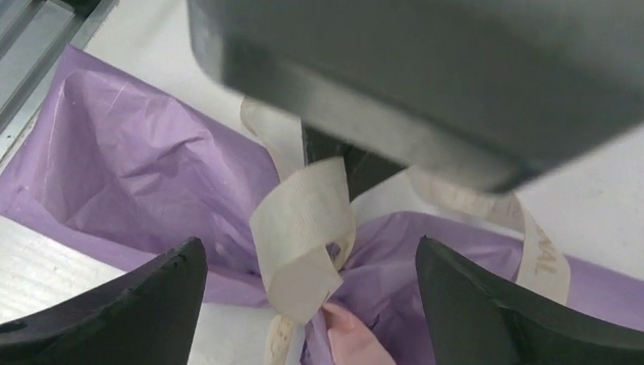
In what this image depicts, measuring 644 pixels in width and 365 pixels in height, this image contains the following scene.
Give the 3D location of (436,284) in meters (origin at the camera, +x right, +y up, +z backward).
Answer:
(0.033, -0.030, -0.127)

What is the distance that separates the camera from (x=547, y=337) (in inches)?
2.70

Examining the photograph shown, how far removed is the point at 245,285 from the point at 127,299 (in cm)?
14.5

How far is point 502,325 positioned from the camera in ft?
0.272

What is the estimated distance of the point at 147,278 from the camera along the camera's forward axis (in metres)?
0.101

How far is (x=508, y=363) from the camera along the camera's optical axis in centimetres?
8.0

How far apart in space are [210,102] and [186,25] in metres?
0.063

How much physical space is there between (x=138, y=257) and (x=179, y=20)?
189 mm

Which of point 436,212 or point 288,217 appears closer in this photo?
point 288,217

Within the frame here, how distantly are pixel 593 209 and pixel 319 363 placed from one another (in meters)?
0.259

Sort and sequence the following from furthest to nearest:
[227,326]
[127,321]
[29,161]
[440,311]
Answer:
1. [227,326]
2. [29,161]
3. [440,311]
4. [127,321]

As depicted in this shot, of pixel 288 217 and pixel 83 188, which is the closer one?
pixel 288 217

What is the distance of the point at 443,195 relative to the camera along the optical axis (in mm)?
326

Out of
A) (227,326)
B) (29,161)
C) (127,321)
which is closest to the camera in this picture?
(127,321)

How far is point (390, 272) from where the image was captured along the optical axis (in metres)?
0.228

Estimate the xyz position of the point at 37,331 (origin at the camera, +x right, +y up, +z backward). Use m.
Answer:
(-0.046, -0.024, -0.069)

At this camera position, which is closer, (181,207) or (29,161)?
(29,161)

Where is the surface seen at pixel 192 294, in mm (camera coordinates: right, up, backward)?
(-39, -33, -129)

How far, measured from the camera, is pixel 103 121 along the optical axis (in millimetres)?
220

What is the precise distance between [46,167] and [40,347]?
16.7 cm

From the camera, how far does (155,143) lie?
221 millimetres

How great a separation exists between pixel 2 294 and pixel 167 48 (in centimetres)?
19.3

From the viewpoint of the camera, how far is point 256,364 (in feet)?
0.905
